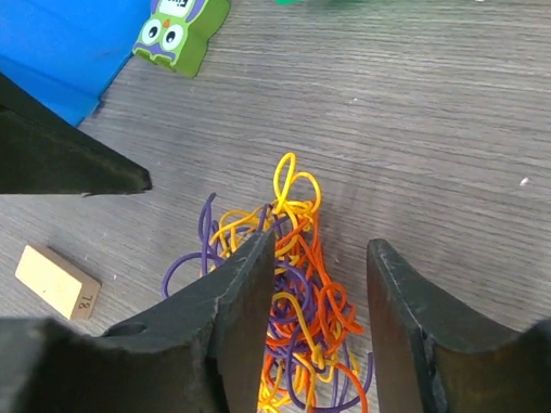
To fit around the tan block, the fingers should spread 3 cm.
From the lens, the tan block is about 30 cm away.
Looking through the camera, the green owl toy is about 29 cm away.
